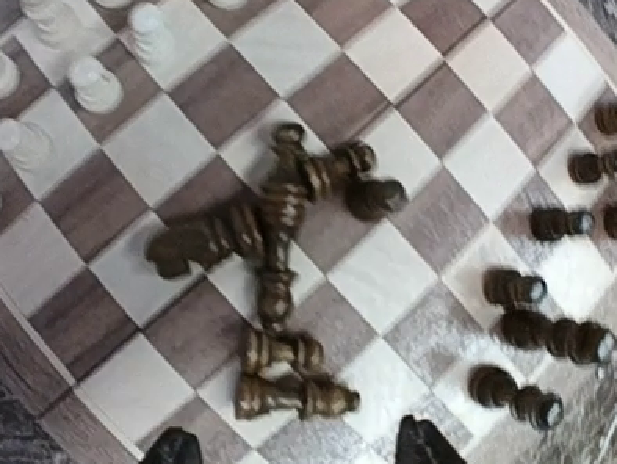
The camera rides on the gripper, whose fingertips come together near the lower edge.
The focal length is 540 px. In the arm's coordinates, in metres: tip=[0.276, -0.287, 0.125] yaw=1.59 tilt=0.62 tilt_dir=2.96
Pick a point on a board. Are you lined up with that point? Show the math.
Board: pixel (420, 36)
Where the gripper would land if it went straight down: (265, 374)
Offset right in the picture ≈ 0.063 m
Offset up in the picture ≈ 0.123 m
Picture right, in the arm's axes = (cos(yaw), sin(yaw)) = (cos(1.59), sin(1.59)) = (-0.019, 1.000)
Picture up, in the arm's axes = (-sin(yaw), cos(yaw)) = (-1.000, -0.019)
Move = offset right × picture right + offset up × picture up = 0.063 × (-0.019, 1.000) + 0.123 × (-1.000, -0.019) = (-0.124, 0.061) m
Goal = tip + move = (0.276, -0.287) + (-0.124, 0.061) = (0.152, -0.226) m
Distance to move = √((-0.124)² + 0.061²) = 0.138 m
Lined up (within 0.02 m)? 0.138 ≥ 0.02, so no
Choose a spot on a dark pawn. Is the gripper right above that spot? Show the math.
Dark pawn: pixel (539, 408)
Where the gripper would land if it went straight down: (265, 374)
Offset right in the picture ≈ 0.082 m
Offset up in the picture ≈ -0.014 m
Picture right, in the arm's axes = (cos(yaw), sin(yaw)) = (cos(1.59), sin(1.59)) = (-0.019, 1.000)
Picture up, in the arm's axes = (-sin(yaw), cos(yaw)) = (-1.000, -0.019)
Move = offset right × picture right + offset up × picture up = 0.082 × (-0.019, 1.000) + (-0.014) × (-1.000, -0.019) = (0.012, 0.082) m
Goal = tip + move = (0.276, -0.287) + (0.012, 0.082) = (0.288, -0.205) m
Distance to move = √(0.012² + 0.082²) = 0.083 m
Lined up (within 0.02 m)? 0.083 ≥ 0.02, so no
